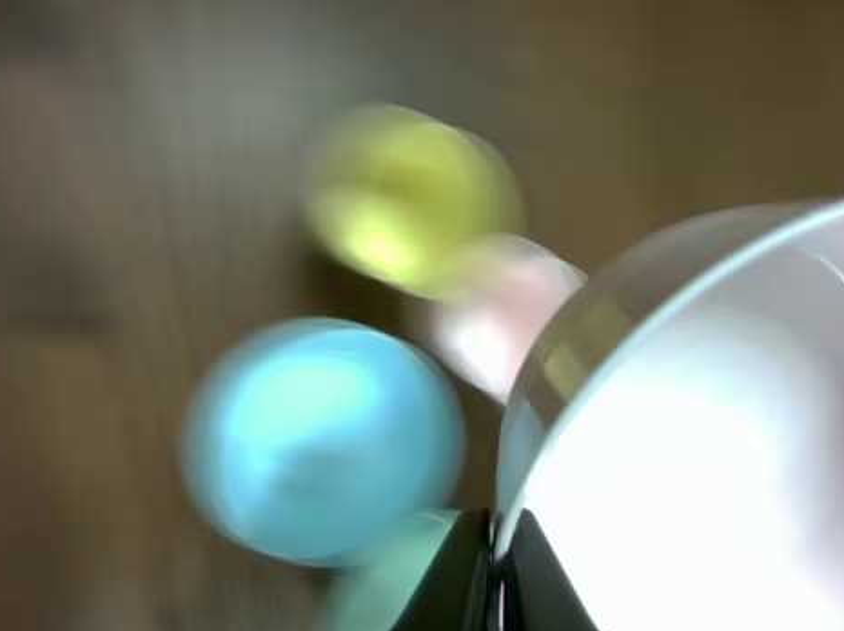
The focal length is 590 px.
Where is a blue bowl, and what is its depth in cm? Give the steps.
Pixel: (325, 428)
Endpoints: (206, 515), (431, 362)
Size in pixels = √((431 - 206)² + (515 - 362)²) = 272 px
Actual size ≈ 14.4 cm
Depth = focal length × actual size / size in pixels = 590 × 14.4 / 272 = 31.2 cm
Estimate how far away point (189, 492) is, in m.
0.30
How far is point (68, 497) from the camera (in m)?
0.28
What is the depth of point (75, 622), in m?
0.28
